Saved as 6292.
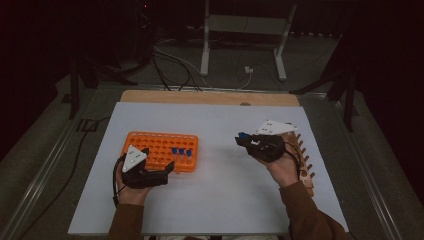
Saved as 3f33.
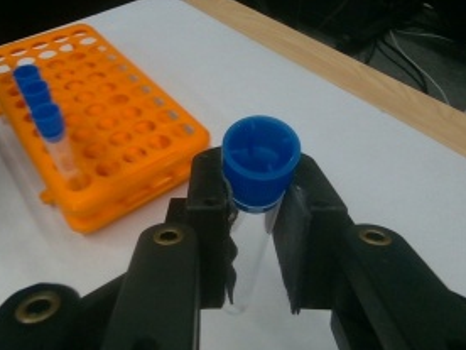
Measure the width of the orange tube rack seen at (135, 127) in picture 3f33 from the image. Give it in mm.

124 millimetres

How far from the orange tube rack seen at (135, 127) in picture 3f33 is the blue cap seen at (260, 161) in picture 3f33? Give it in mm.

229 millimetres

